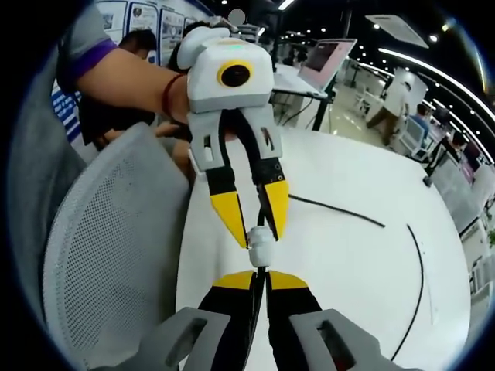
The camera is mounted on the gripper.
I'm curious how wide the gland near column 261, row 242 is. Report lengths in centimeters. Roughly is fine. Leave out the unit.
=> 2
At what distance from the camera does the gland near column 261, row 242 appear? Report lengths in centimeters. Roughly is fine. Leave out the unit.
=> 12
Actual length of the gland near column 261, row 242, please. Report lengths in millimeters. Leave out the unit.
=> 33
